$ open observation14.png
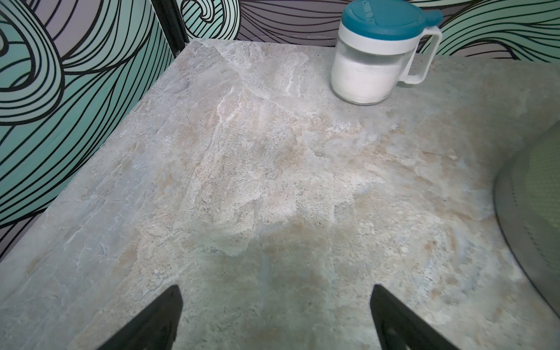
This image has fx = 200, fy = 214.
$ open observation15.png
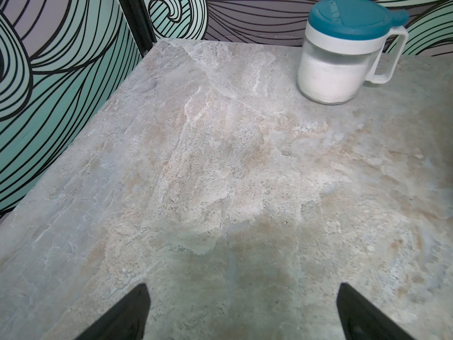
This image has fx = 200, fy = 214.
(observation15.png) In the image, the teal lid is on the right.
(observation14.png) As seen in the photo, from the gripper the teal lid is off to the right.
